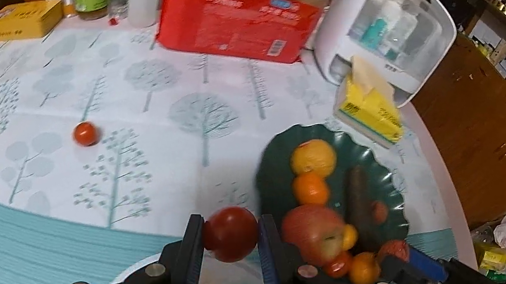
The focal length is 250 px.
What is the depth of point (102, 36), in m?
0.410
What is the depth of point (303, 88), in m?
0.456
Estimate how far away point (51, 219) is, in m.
0.214
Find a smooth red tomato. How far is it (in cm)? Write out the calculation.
Position in the image: (230, 233)
Endpoints: (211, 253), (251, 213)
Apparent span = sqrt((251 - 211)^2 + (253 - 213)^2) = 57 px
Real span ≈ 2.6 cm
Depth = focal length * real span / apparent span = 250 * 2.6 / 57 = 11.4 cm
